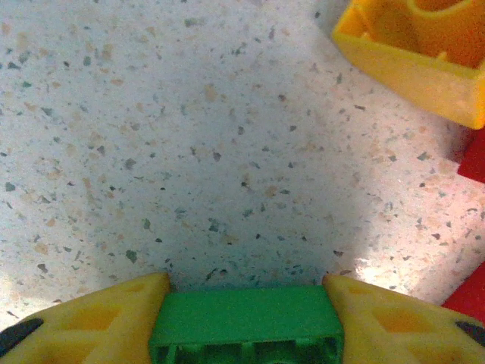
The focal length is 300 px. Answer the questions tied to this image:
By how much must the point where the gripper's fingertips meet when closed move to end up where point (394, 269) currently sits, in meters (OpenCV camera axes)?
(0.047, -0.006, 0.001)

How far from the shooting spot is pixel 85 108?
0.252ft

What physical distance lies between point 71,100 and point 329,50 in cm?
6.8

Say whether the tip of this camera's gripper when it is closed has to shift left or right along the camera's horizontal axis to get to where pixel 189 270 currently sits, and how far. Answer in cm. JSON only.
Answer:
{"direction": "left", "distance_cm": 1.8}

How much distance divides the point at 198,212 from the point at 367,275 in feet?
0.188

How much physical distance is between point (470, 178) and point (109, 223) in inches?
3.93

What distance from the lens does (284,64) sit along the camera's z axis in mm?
75

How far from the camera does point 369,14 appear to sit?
0.217 ft

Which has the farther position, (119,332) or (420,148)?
(420,148)

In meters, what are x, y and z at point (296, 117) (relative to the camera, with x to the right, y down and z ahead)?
(0.015, -0.017, 0.079)

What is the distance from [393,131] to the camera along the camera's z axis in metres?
0.081

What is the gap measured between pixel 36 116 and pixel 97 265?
4.6cm

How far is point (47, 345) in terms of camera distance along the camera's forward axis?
0.186 feet

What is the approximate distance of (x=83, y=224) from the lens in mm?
86

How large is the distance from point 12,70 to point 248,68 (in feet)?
0.195

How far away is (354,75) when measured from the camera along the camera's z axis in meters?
0.077

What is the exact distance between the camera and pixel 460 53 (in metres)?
0.060

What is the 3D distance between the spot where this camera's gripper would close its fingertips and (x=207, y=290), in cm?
1.2

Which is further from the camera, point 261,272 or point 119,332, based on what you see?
point 261,272

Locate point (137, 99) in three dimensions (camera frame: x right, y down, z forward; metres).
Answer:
(-0.027, -0.021, 0.077)

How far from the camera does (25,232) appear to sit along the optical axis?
86 mm

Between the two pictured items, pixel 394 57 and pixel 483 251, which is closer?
pixel 394 57

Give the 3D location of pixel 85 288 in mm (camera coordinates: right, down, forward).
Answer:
(-49, 33, 92)
